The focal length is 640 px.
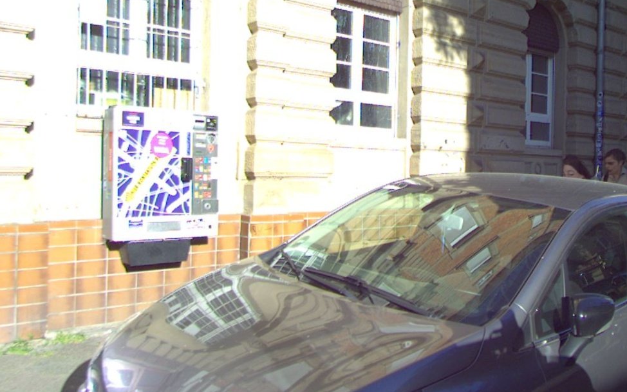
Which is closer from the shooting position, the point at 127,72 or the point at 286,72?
the point at 127,72

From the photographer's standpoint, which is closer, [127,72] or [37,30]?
[37,30]

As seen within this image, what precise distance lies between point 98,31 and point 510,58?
5443 millimetres

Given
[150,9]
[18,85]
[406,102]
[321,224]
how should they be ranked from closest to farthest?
[321,224] < [18,85] < [150,9] < [406,102]

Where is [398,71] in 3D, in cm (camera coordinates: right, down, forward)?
(105, -146, 772)

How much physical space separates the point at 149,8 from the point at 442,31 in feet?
12.0

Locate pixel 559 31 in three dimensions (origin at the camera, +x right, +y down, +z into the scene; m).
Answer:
(3.81, -2.45, 9.63)

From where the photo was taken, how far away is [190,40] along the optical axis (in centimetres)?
596

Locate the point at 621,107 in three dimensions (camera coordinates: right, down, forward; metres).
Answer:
(5.06, -1.39, 10.17)

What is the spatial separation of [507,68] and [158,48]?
4.82 metres

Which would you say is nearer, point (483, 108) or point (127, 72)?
point (127, 72)

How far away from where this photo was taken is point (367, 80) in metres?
7.55

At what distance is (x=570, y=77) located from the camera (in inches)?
381

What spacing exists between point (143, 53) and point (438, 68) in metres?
3.61

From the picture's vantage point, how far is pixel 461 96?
8028 mm

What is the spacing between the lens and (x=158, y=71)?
587 centimetres

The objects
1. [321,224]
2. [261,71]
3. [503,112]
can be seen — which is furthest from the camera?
[503,112]

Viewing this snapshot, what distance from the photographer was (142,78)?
5.80 metres

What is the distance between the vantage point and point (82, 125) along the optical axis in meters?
5.23

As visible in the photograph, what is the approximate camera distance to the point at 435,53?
763cm

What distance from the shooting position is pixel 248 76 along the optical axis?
6.09m

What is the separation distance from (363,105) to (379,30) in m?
1.04

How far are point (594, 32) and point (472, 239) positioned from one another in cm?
748
